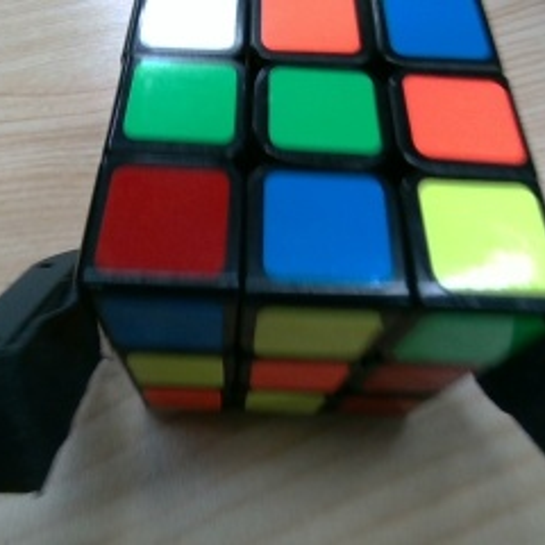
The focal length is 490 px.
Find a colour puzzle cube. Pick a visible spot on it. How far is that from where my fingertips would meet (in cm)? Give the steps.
Where the fingertips would meet: at (275, 281), depth ≈ 11.2 cm
Colour puzzle cube: at (323, 271), depth ≈ 5.2 cm
Forward = object depth - fingertip depth = 5.2 - 11.2 = -6.0 cm
Right of the fingertips ≈ 0.0 cm
Down from the fingertips ≈ -0.2 cm
Straight-line distance = √(forward² + right² + down²) = √((-6.0)² + 0.0² + (-0.2)²) = 6.0 cm
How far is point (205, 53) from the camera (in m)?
0.066
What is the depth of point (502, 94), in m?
0.063
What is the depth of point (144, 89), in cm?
6.3
